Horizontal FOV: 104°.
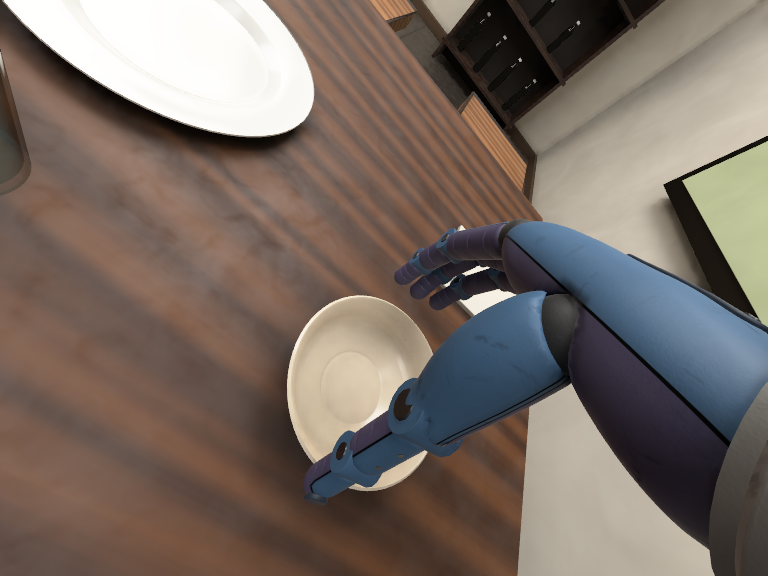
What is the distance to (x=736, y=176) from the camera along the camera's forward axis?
1.32 m

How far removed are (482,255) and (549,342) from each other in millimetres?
77

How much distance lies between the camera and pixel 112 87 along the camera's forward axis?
0.23 metres

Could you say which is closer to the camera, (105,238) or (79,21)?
(105,238)

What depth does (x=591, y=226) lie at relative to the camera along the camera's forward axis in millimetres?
1980

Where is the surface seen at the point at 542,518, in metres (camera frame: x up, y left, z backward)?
(-0.842, -0.579, -1.098)

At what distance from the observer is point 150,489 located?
7.04 inches

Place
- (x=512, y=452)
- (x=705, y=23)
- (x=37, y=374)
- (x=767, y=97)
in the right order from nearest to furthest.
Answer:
(x=37, y=374)
(x=512, y=452)
(x=767, y=97)
(x=705, y=23)

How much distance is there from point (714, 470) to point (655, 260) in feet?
6.26

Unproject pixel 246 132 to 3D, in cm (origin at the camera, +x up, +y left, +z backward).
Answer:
(14.9, 13.2, -28.8)

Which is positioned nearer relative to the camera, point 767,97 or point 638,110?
point 767,97

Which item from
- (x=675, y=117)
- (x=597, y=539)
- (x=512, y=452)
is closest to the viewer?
(x=512, y=452)

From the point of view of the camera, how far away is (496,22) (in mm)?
2742

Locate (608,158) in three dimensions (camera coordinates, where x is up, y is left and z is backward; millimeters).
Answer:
(1023, -1773, -2374)

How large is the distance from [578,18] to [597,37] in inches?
9.03

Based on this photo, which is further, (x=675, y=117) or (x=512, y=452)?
(x=675, y=117)

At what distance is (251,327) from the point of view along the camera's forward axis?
246 millimetres

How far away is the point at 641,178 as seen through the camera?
1.93 metres

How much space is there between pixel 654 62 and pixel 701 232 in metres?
2.48

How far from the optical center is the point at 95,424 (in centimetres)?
17.5

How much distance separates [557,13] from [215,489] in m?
3.77

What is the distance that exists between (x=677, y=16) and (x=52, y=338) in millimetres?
4119

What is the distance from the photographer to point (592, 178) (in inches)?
92.58
